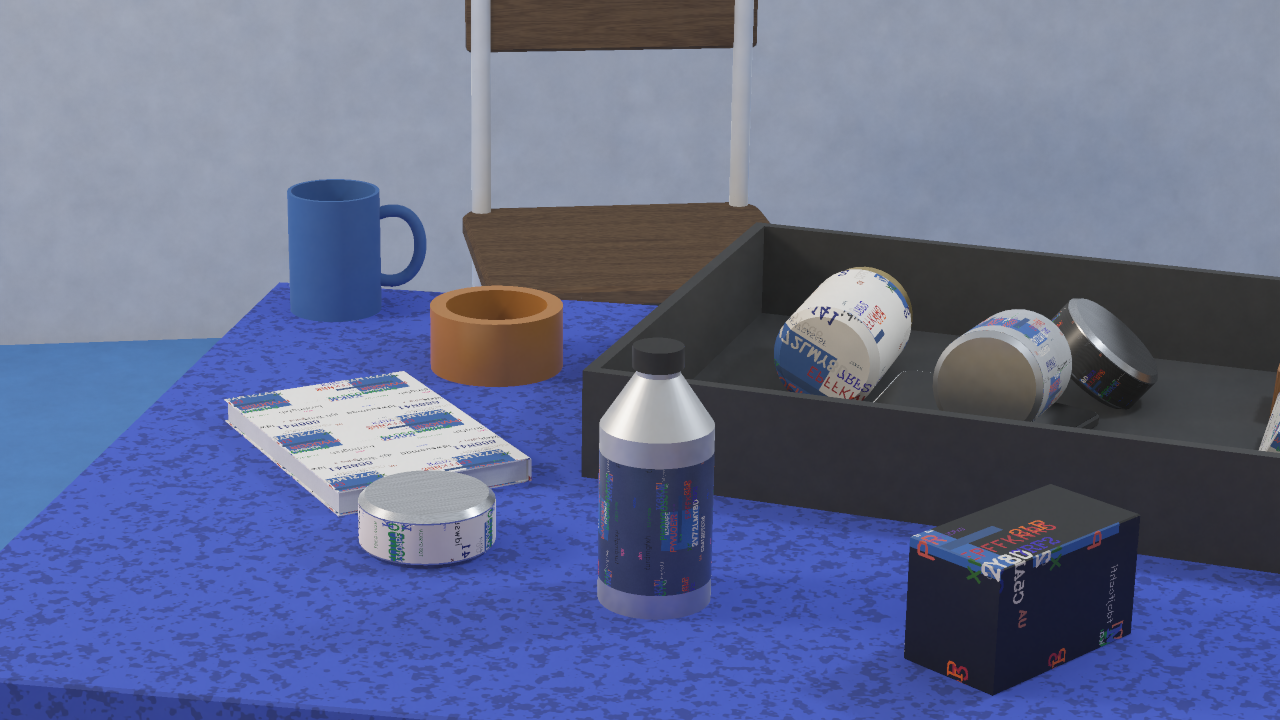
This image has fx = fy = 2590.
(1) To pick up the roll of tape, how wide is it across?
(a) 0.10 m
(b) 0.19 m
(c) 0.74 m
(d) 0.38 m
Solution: (a)
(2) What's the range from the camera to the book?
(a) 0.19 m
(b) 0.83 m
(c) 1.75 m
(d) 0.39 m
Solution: (c)
